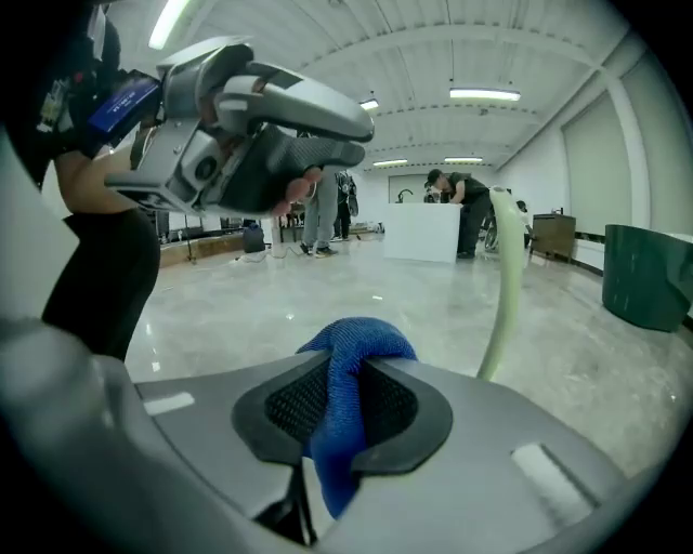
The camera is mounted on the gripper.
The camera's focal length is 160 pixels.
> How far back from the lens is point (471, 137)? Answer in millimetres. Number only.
3001
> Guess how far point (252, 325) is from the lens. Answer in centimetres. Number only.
55.8
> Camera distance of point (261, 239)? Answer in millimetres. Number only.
2330
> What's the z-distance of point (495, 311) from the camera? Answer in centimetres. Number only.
56.3
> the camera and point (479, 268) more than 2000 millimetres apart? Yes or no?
No.
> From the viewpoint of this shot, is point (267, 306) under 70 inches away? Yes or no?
Yes.
